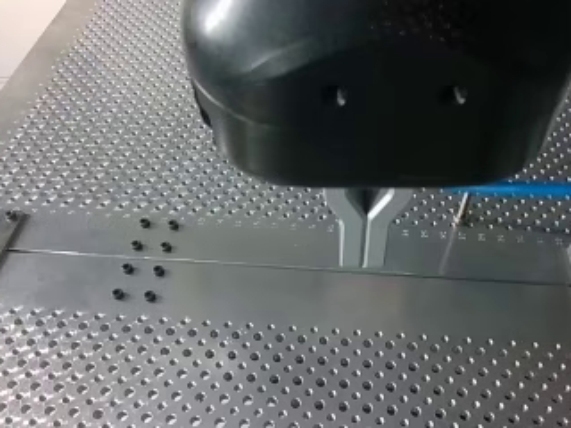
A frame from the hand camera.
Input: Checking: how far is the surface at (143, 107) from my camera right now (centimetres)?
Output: 72.4
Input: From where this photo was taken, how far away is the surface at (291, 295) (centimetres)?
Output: 52.1
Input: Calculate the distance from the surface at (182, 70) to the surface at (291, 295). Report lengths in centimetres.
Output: 40.7
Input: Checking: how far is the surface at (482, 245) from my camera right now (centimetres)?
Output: 55.4
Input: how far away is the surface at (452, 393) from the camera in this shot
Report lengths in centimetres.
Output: 44.9
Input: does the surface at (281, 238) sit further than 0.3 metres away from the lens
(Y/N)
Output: Y
